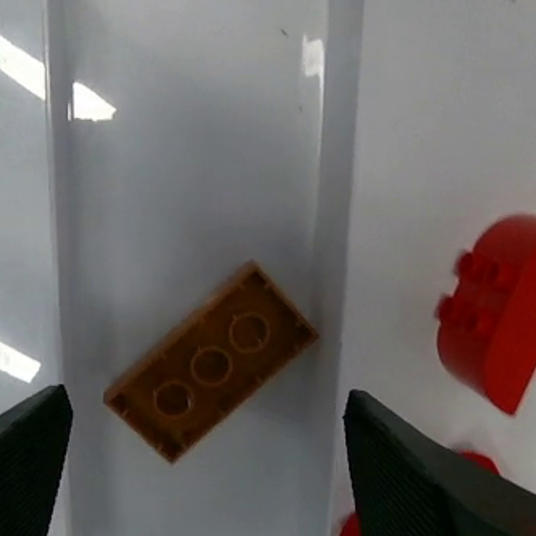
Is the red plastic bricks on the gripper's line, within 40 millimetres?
No
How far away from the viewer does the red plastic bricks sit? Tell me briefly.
Roughly 186 millimetres.
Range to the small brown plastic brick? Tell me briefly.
Its depth is about 195 millimetres.
